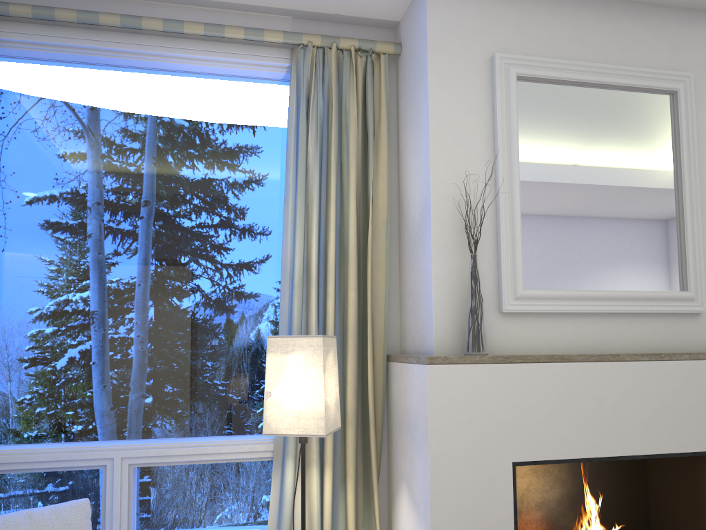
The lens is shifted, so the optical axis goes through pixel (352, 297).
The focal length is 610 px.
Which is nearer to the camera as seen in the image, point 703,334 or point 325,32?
point 703,334

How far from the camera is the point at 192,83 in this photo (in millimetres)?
2452

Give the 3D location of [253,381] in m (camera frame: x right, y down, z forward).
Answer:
(-0.39, 0.33, 2.41)

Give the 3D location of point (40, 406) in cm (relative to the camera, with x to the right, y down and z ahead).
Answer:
(-115, 40, 224)

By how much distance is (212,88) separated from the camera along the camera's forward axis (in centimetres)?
247

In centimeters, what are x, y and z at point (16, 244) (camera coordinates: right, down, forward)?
(-125, -20, 226)

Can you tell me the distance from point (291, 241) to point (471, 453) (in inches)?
40.4

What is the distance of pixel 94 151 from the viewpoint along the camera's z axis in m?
2.35

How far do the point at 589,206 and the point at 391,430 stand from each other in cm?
112

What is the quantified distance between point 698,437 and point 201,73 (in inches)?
92.0

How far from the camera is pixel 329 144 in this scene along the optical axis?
239 centimetres

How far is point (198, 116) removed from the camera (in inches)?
96.3

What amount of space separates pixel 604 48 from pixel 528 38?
0.32 metres

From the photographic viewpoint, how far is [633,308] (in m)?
2.25

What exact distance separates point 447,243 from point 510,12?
3.00ft

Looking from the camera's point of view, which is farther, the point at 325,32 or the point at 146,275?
the point at 325,32

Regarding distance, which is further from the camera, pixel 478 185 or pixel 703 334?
pixel 703 334

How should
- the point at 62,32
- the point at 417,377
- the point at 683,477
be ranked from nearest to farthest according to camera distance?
the point at 417,377 → the point at 62,32 → the point at 683,477

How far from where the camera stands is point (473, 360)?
79.5 inches

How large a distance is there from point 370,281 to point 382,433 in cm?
59

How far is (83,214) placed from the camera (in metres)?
2.32

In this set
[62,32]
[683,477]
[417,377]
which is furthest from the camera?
[683,477]

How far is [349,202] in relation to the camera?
7.79 ft
